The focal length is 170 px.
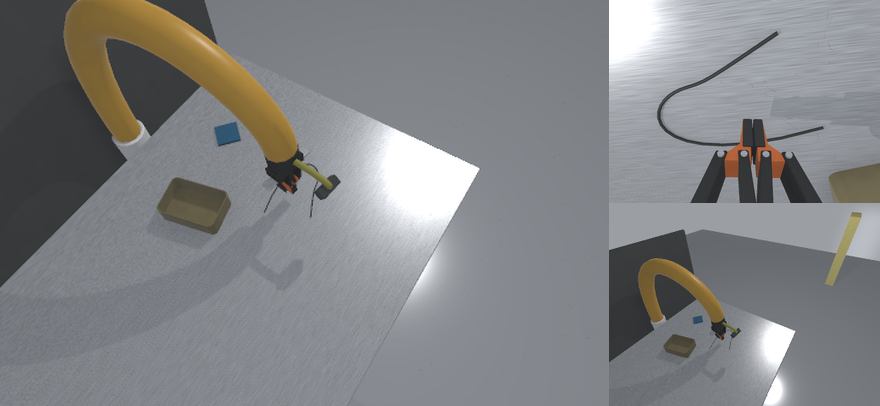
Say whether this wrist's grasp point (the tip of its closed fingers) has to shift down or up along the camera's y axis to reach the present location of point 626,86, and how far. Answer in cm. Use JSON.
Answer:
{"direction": "up", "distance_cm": 3.8}

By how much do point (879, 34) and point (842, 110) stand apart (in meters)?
0.07

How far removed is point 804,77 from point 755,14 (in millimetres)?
69

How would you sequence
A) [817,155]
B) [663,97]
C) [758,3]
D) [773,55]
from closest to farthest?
[758,3]
[773,55]
[663,97]
[817,155]

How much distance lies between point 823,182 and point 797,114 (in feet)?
0.43

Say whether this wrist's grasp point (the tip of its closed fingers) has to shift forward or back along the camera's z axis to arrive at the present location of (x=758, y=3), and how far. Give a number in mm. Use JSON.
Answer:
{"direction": "back", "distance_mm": 25}

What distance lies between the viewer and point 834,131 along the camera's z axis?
0.19 meters

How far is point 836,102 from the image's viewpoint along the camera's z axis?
6.55 inches

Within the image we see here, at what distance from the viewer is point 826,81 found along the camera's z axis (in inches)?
6.08

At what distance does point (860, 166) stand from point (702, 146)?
0.20m

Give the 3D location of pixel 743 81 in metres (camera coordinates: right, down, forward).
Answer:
(-0.001, -0.018, 0.156)

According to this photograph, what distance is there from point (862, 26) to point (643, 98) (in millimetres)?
200

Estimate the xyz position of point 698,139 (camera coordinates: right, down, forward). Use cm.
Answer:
(-5.4, 4.4, 19.7)

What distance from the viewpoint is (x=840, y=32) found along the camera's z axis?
0.13m

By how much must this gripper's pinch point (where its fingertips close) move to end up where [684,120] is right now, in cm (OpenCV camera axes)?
(-7.0, -0.3, 3.5)

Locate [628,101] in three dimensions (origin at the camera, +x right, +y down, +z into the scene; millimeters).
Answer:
(-116, 0, 170)

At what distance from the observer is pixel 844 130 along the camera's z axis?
186 mm

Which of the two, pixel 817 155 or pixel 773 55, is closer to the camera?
pixel 773 55

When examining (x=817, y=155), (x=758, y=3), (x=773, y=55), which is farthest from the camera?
(x=817, y=155)

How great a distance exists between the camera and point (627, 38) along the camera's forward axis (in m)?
0.14

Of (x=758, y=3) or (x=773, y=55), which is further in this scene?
(x=773, y=55)

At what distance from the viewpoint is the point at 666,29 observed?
13.3cm

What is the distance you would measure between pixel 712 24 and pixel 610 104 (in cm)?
13.4

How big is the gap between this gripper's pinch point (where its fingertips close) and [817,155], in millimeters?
112

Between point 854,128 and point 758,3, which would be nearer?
point 758,3

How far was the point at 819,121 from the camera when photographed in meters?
0.18

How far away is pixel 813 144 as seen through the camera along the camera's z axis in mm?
198
